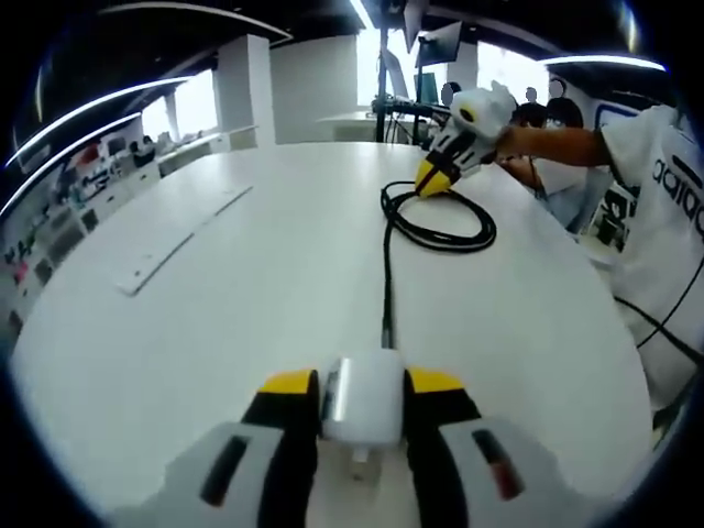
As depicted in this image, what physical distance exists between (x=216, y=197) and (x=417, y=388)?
1.488 feet

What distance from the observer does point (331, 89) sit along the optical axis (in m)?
3.743

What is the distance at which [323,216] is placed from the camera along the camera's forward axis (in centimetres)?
29.0

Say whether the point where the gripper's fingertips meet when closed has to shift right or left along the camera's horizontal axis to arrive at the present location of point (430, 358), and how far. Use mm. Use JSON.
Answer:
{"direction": "right", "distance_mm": 52}

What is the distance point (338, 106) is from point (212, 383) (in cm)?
503.6

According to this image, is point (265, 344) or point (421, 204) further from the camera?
point (421, 204)

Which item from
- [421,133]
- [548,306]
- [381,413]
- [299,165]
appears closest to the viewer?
[381,413]

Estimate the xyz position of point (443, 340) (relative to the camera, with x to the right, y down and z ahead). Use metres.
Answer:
(0.061, 0.055, 0.149)

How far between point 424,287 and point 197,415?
0.657 feet

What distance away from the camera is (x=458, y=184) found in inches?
15.45

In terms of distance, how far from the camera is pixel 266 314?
0.169m

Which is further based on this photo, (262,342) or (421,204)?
(421,204)

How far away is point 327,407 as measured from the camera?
0.083 m

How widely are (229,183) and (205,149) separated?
2.683 m

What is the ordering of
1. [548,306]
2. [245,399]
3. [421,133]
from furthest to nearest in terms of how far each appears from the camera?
[421,133]
[548,306]
[245,399]

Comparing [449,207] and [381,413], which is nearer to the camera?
[381,413]

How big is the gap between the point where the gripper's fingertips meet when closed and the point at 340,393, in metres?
0.040

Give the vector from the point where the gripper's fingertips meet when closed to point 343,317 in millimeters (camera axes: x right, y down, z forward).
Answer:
(-7, -10, 44)

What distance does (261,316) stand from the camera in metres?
0.168

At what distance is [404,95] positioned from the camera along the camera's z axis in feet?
2.502

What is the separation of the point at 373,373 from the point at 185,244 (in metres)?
0.298

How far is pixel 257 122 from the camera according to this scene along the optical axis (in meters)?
3.375

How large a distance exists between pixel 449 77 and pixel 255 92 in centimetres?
363.2

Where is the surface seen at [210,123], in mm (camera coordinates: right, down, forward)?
(-3238, -3075, 3691)

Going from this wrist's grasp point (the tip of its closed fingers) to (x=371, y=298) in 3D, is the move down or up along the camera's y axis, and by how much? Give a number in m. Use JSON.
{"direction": "up", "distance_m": 0.022}

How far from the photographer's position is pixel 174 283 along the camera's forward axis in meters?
0.194

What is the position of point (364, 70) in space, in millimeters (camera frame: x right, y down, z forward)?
(153, -3680, 3330)
